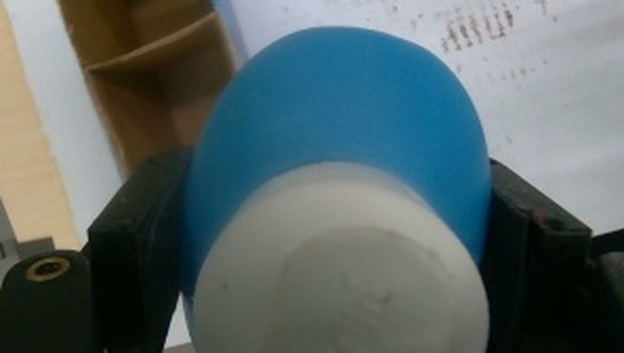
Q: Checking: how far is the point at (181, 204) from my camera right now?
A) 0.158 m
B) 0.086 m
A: B)
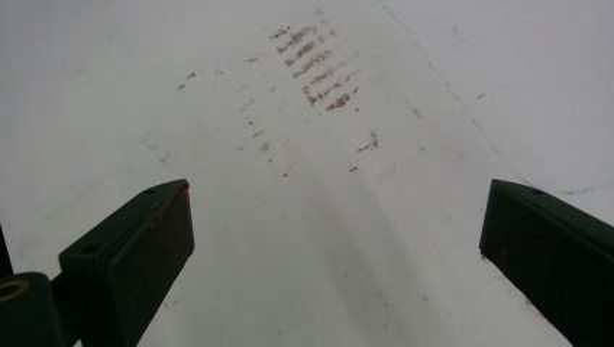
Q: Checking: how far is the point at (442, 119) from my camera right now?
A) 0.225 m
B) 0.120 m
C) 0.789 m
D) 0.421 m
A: A)
